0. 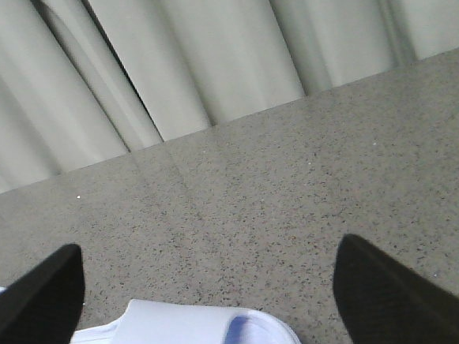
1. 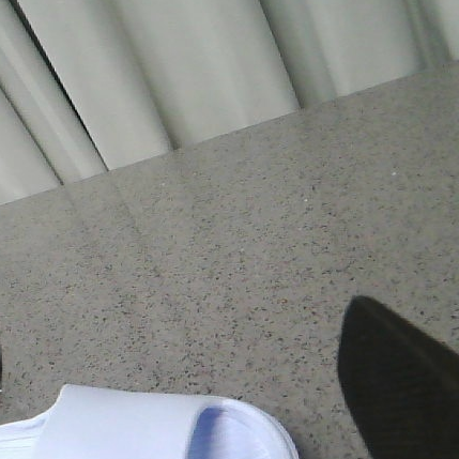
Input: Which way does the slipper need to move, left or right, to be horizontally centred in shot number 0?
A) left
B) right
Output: B)
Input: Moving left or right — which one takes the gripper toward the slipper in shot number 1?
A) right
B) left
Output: B)
